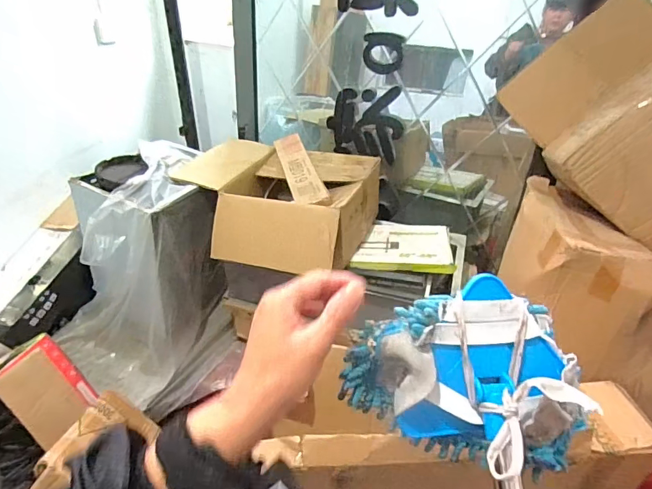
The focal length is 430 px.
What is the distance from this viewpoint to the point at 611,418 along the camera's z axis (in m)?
0.69

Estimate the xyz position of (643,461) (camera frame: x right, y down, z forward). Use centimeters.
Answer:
(48.7, 33.1, 66.4)

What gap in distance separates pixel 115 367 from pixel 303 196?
75.1cm

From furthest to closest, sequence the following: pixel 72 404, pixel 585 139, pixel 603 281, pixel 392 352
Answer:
pixel 72 404 > pixel 585 139 > pixel 603 281 > pixel 392 352

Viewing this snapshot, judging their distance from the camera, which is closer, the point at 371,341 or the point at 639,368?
the point at 371,341

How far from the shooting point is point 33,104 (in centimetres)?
133.6

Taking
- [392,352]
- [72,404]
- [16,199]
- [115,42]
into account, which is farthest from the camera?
[115,42]

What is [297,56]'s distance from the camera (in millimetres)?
2638

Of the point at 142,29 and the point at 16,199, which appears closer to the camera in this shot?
the point at 16,199

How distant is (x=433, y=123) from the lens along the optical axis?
2.55m

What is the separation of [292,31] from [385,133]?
1.36 metres

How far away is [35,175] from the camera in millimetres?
1404

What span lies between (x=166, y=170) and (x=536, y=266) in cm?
103.2

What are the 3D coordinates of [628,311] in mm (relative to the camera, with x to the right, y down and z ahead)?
(623, 138, 894)

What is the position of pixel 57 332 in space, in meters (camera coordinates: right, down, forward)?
(-0.850, 0.279, 1.376)

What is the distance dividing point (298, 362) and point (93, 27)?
5.304ft

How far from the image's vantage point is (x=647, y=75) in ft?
3.34

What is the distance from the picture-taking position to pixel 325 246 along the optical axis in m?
1.12

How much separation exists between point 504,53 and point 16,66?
7.500ft

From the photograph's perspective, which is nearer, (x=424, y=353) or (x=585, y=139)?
(x=424, y=353)

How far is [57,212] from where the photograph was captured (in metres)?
1.48

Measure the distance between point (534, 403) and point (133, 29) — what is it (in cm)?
182.2

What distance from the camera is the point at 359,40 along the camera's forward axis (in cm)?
142.1
